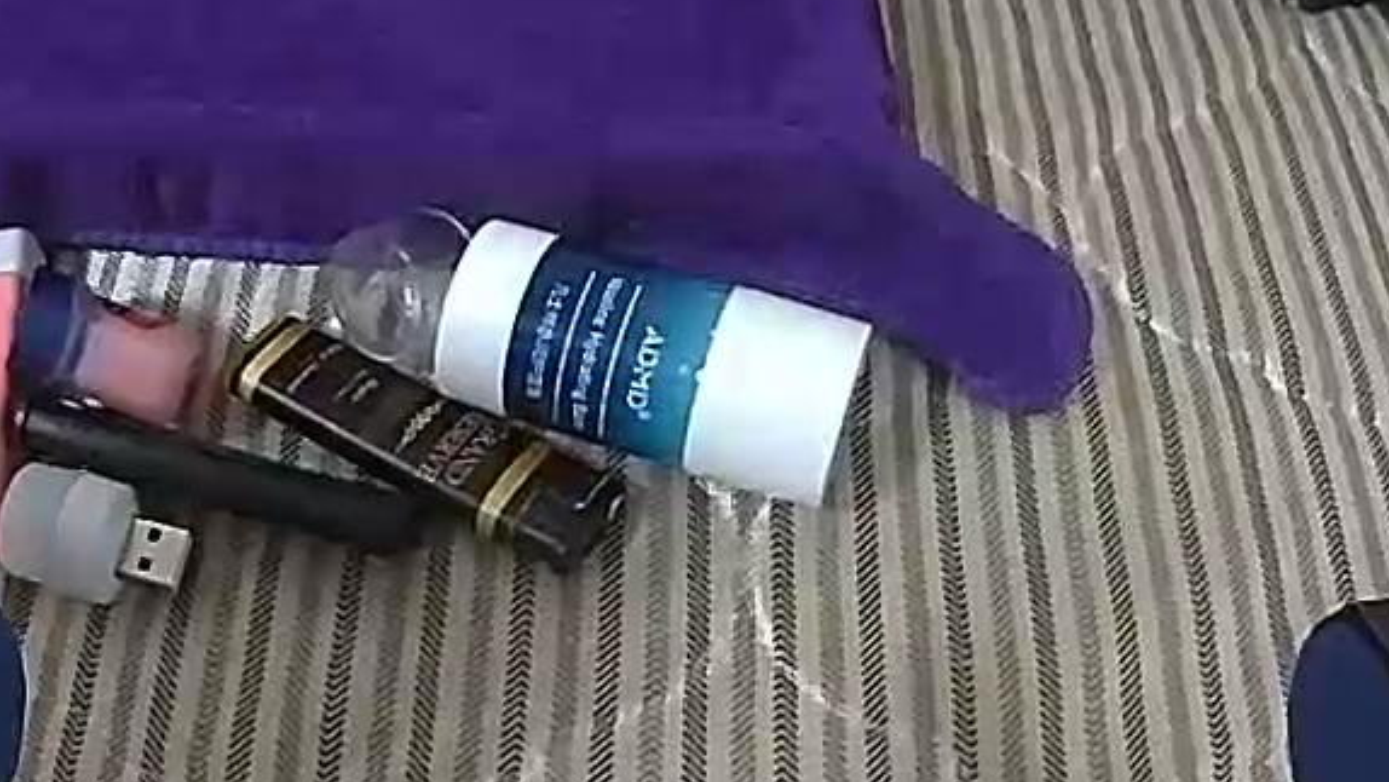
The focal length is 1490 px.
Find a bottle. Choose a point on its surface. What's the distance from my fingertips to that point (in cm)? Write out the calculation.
Where the fingertips would meet: at (671, 582), depth: about 12.9 cm
Bottle: at (717, 381), depth: about 25.6 cm
Ahead = object depth - fingertip depth = 25.6 - 12.9 = 12.7 cm
Right of the fingertips: about 0.9 cm
Down from the fingertips: about 0.0 cm
Distance = sqrt(ahead^2 + right^2 + down^2) = sqrt(12.7^2 + 0.9^2 + 0.0^2) = 12.7 cm
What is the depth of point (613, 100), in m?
0.337
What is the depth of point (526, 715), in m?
0.247
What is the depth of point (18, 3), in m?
0.355
